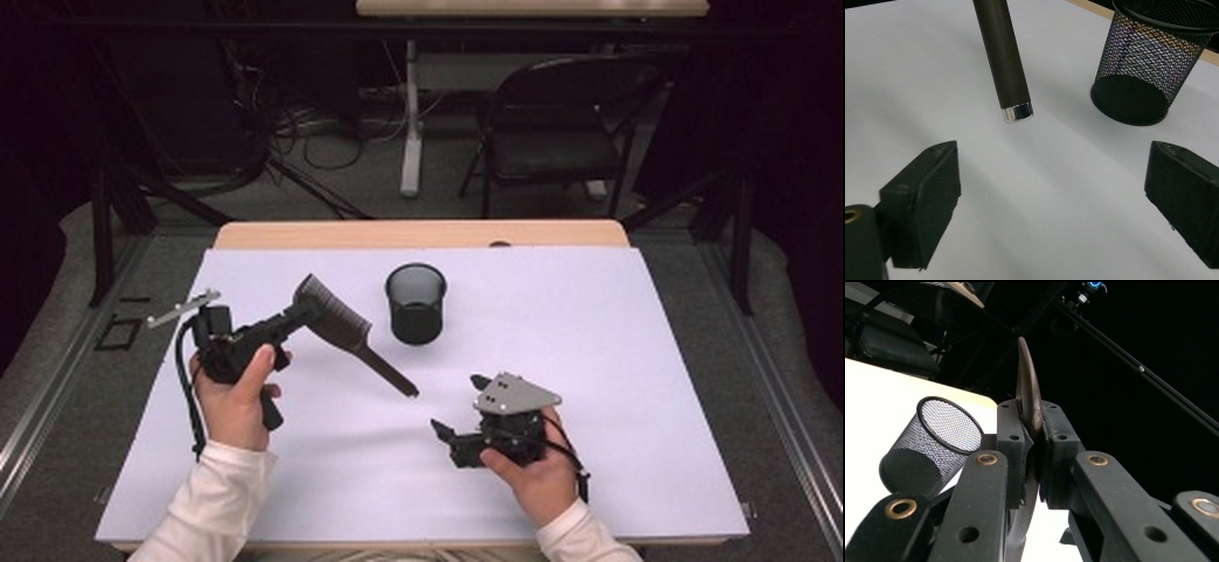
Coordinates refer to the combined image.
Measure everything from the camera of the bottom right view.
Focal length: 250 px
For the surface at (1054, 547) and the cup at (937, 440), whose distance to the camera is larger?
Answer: surface at (1054, 547)
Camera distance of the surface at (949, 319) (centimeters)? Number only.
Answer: 105.0
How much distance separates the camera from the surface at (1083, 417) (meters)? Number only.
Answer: 1.326
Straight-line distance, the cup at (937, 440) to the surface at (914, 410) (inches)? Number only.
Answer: 8.1
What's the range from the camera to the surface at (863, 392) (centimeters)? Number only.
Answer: 35.8
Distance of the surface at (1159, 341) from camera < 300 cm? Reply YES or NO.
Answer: YES
